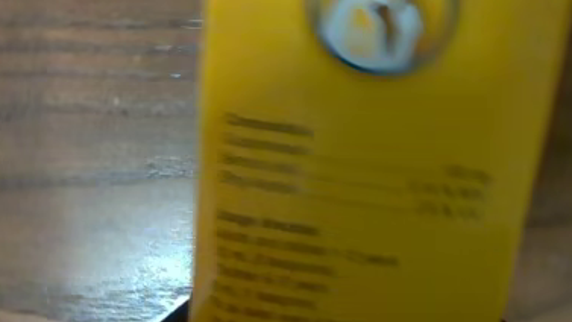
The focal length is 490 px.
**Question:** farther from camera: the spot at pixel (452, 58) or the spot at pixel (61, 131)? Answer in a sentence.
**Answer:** For the spot at pixel (452, 58) versus the spot at pixel (61, 131), the deeper object is the spot at pixel (61, 131).

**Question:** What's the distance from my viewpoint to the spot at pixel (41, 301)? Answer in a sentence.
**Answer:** The spot at pixel (41, 301) appears at a camera distance of 0.138 m.

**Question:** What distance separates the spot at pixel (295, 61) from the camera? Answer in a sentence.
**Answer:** The camera's distance to the spot at pixel (295, 61) comes out to 0.055 m.

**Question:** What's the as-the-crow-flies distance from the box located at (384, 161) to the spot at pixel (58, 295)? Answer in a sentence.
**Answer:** From the box located at (384, 161) to the spot at pixel (58, 295) it is 0.113 m.

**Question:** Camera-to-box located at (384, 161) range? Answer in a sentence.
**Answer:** From the viewpoint of this photo, the box located at (384, 161) is 0.056 m away.

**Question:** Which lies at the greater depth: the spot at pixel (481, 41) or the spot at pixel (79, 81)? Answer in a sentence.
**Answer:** Ranking the spot at pixel (481, 41) and the spot at pixel (79, 81) by depth, the farther comes out as the spot at pixel (79, 81).

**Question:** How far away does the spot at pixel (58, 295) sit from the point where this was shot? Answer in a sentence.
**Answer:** The camera sees the spot at pixel (58, 295) at a depth of 0.136 m.

